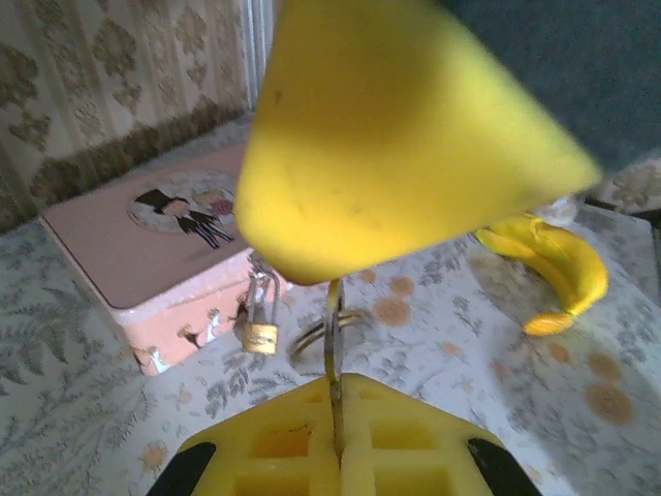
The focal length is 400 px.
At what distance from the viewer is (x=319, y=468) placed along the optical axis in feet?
0.19

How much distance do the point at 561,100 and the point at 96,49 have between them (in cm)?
63.7

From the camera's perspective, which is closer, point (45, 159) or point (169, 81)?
point (45, 159)

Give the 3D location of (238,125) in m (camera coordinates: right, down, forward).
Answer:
(-0.180, -0.230, 0.752)

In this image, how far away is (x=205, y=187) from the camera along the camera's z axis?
417 mm

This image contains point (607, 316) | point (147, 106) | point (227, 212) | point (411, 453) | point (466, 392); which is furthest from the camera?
point (147, 106)

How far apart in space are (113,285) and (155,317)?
4.0 centimetres

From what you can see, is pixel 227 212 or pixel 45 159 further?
pixel 45 159

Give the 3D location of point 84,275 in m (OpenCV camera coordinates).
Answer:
(-0.195, 0.021, 0.312)

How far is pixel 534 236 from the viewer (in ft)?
1.43

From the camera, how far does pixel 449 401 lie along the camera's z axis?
1.106 feet

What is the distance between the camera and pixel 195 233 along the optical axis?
0.36 meters

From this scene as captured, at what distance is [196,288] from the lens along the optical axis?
0.32 metres

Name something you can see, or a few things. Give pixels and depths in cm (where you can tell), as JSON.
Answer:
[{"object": "pink box", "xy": [135, 249], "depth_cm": 33.8}, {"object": "key", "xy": [333, 331]}, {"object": "tiny brass padlock", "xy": [260, 333], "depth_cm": 35.6}]

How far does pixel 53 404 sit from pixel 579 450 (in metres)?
0.42

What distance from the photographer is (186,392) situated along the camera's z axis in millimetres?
332

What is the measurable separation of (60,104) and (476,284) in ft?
1.82

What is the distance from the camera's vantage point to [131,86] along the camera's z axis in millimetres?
581
